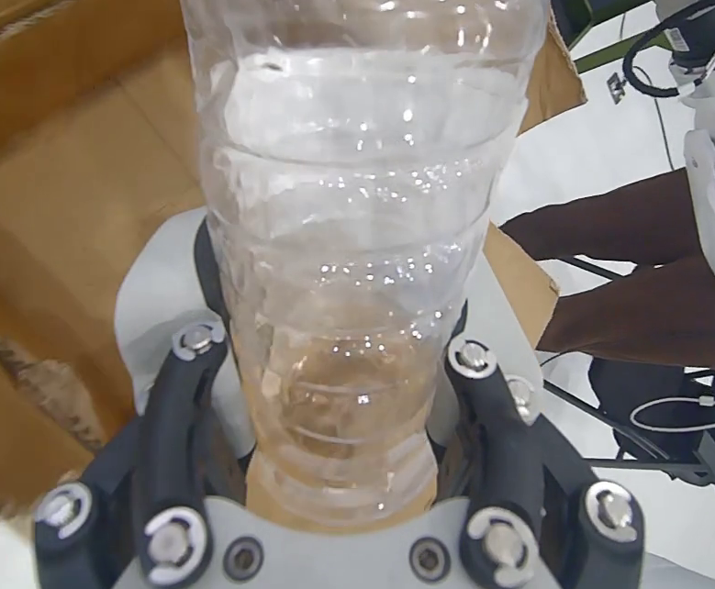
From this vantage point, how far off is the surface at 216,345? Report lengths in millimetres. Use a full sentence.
From the viewpoint of this photo, the surface at 216,345 is 91 millimetres away.
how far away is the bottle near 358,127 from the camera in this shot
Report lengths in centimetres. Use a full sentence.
Seen from the camera, the bottle near 358,127 lies at a depth of 7 centimetres.
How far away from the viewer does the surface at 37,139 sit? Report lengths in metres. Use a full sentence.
Relative to the camera, the surface at 37,139 sits at a depth of 0.32 metres.
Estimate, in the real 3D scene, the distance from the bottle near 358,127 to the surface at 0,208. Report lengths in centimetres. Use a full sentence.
Going straight from the bottle near 358,127 to the surface at 0,208 covers 37 centimetres.
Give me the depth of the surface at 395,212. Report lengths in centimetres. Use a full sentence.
The surface at 395,212 lies at roughly 8 centimetres from the camera.
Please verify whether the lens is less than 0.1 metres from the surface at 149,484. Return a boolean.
True
